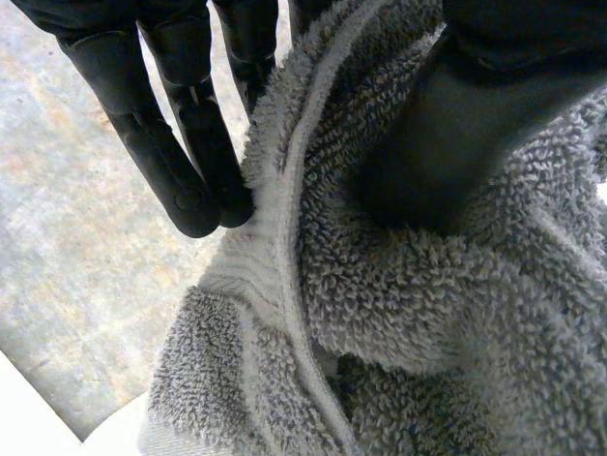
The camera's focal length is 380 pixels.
**the depth at the spot at [86, 338], in inches? Answer in JSON.**
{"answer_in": 23.8}

**What's the straight distance from the spot at [118, 371] over to the spot at [9, 380], in inches? Answer in JSON.**
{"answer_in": 5.8}

**How far does the camera sit from the spot at [9, 380], in inches? Answer in JSON.**
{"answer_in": 22.0}

